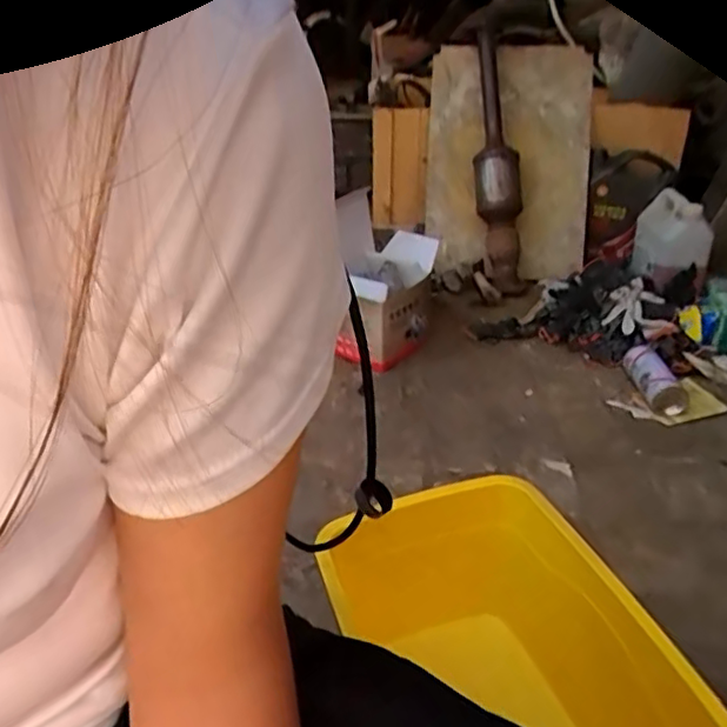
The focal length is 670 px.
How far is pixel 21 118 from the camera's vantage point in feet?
0.510

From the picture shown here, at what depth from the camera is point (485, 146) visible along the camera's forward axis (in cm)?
171.9

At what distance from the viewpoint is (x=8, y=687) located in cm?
30.9

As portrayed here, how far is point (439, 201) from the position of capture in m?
1.694

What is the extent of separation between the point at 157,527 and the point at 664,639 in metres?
0.507

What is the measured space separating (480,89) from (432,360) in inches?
31.33

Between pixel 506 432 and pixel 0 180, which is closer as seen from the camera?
pixel 0 180

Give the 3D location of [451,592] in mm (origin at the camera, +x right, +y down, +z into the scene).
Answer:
(119, 310, 903)

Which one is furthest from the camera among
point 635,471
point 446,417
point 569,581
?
point 446,417

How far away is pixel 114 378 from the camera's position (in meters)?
0.195

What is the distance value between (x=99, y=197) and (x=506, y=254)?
1.590 m

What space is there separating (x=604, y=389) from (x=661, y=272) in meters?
0.557

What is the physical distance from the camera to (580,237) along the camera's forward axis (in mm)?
1805

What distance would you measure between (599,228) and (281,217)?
1.816 metres

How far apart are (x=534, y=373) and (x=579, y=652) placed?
2.455 feet

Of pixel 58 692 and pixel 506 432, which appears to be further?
pixel 506 432

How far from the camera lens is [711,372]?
54.99 inches

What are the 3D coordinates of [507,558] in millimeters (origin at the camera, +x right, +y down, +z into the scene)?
(172, 232, 794)

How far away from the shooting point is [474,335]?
1.476 meters

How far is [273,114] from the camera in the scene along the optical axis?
178 millimetres

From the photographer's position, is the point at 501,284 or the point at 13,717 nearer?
the point at 13,717

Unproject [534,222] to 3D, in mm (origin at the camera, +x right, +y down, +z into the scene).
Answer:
(482, -396, 1875)

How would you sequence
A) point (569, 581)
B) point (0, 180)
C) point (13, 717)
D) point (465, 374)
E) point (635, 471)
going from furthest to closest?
1. point (465, 374)
2. point (635, 471)
3. point (569, 581)
4. point (13, 717)
5. point (0, 180)
